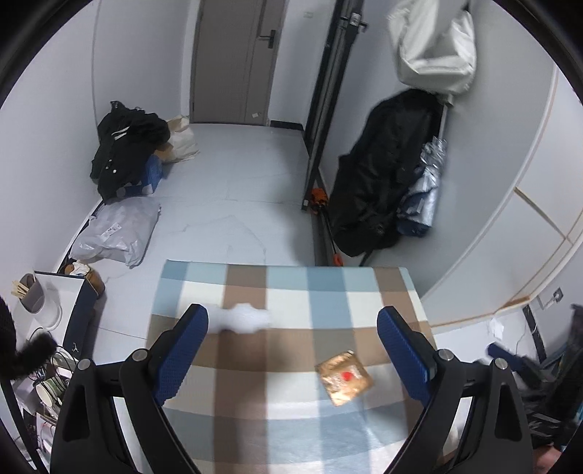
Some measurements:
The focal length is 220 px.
the point at <370, 273> range from camera: 38.2 cm
the grey door distance to camera: 155.2 cm
